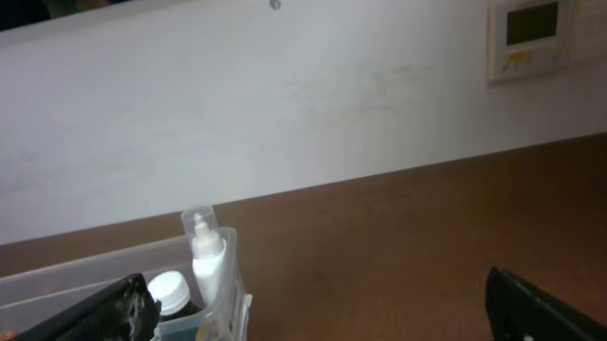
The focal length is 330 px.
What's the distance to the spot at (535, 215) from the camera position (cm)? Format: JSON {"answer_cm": 42.4}
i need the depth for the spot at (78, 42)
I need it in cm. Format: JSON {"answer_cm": 57.0}
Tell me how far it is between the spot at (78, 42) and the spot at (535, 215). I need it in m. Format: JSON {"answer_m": 0.773}
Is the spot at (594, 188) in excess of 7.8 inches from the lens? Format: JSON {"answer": true}
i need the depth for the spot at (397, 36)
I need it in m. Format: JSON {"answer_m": 0.553}
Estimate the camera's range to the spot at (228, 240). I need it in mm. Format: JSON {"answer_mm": 335}
